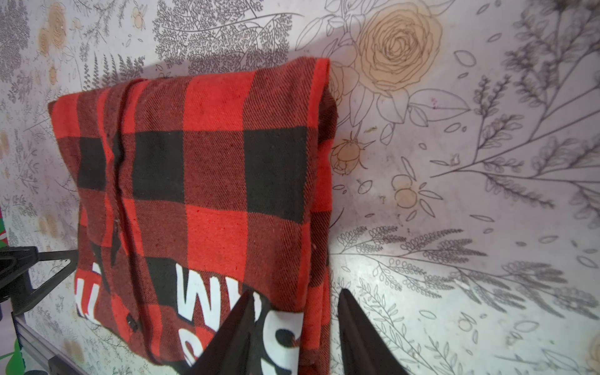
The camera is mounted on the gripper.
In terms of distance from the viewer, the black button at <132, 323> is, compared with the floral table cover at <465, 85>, farther.
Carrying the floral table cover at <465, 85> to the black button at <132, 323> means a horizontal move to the left in the frame.
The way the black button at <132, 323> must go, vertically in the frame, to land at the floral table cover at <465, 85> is up.
